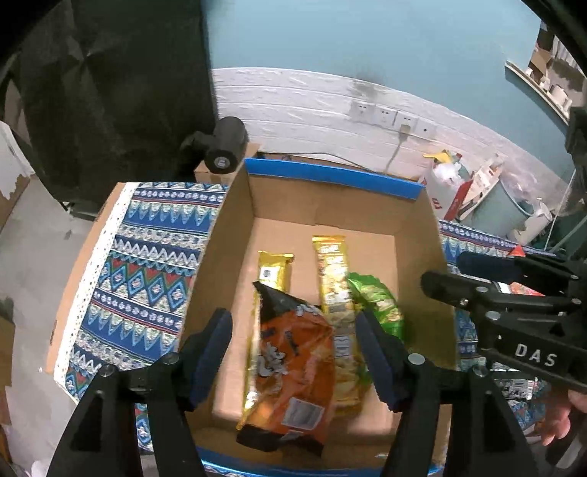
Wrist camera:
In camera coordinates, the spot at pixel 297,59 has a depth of 60.9 cm.
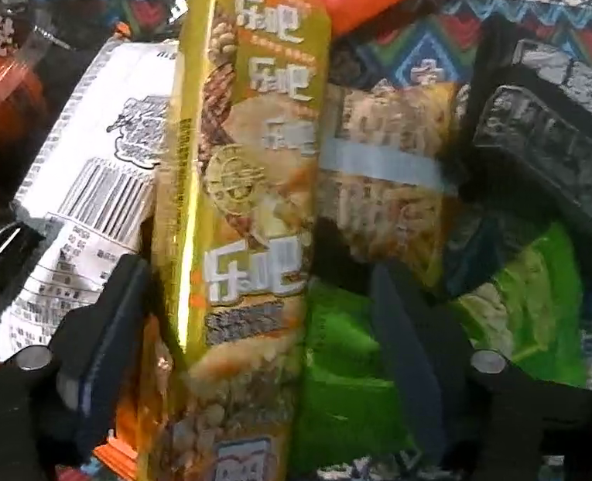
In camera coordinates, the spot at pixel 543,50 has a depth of 16.5 cm.
